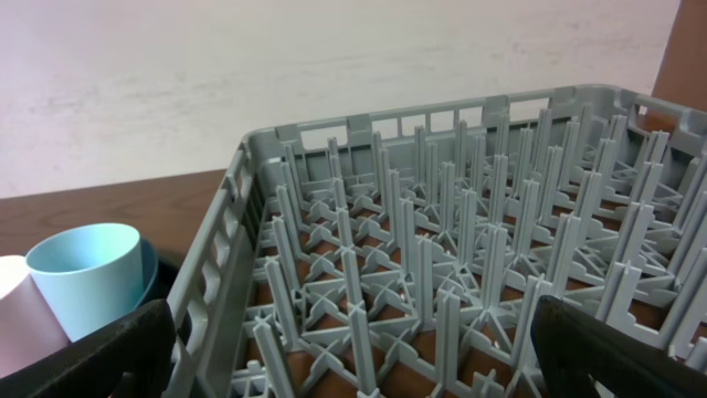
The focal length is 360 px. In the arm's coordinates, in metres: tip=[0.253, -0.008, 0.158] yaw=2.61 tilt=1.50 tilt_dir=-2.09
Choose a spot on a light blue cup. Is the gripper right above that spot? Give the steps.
Light blue cup: at (99, 299)
Spot straight below the gripper: below the image
Gap right in the image ~ -0.205 m
Gap up in the image ~ 0.130 m
Image right, in the arm's axes = (cos(yaw), sin(yaw)) = (cos(2.61), sin(2.61)) = (-0.862, 0.507)
Image up, in the arm's axes = (-sin(yaw), cos(yaw)) = (-0.507, -0.862)
Move = gap right * image right + gap up * image up = -0.205 * (-0.862, 0.507) + 0.130 * (-0.507, -0.862) = (0.111, -0.216) m
Target = tip + move = (0.253, -0.008) + (0.111, -0.216) = (0.364, -0.224) m
Length of the move = sqrt(0.111**2 + (-0.216)**2) = 0.243 m
Lined up (within 0.02 m)? 0.243 >= 0.02, so no
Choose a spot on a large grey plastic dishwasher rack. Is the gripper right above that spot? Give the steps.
Large grey plastic dishwasher rack: at (494, 211)
Spot straight below the gripper: below the image
Gap right in the image ~ 0.129 m
Gap up in the image ~ 0.254 m
Image right, in the arm's axes = (cos(yaw), sin(yaw)) = (cos(2.61), sin(2.61)) = (-0.862, 0.507)
Image up, in the arm's axes = (-sin(yaw), cos(yaw)) = (-0.507, -0.862)
Move = gap right * image right + gap up * image up = 0.129 * (-0.862, 0.507) + 0.254 * (-0.507, -0.862) = (-0.240, -0.154) m
Target = tip + move = (0.253, -0.008) + (-0.240, -0.154) = (0.013, -0.162) m
Length of the move = sqrt((-0.240)**2 + (-0.154)**2) = 0.285 m
Lined up (within 0.02 m)? 0.285 >= 0.02, so no
